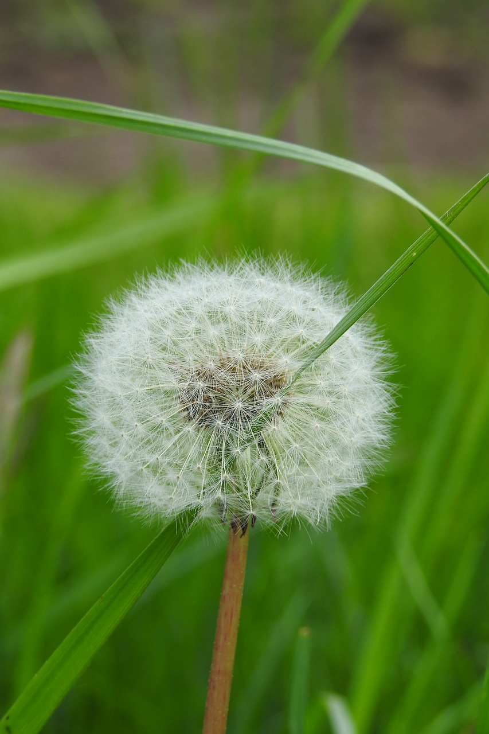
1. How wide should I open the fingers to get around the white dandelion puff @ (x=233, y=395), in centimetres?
4.5
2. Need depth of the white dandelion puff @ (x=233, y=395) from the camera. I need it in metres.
0.152
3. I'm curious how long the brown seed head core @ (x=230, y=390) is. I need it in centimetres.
1.5
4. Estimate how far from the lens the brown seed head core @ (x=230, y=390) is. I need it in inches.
6.0
